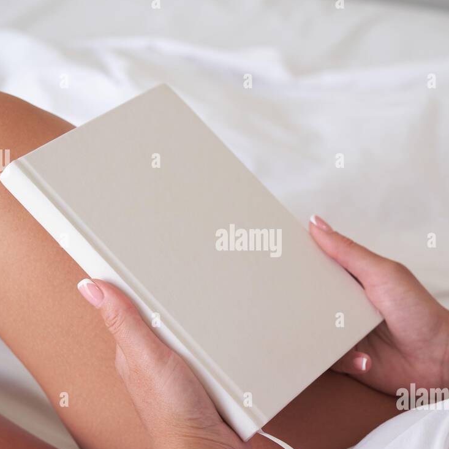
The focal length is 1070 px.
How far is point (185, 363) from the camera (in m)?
0.58
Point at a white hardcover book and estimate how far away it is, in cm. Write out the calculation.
Location: (198, 251)
Edge pixels: (67, 133), (325, 369)
Size in the image = √((325 − 67)² + (369 − 133)²) = 350 px
Actual size ≈ 20.0 cm
Distance from the camera = focal length × actual size ÷ size in the image = 1070 × 20.0 ÷ 350 = 61.1 cm
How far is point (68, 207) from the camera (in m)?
0.58
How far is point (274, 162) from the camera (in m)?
0.84
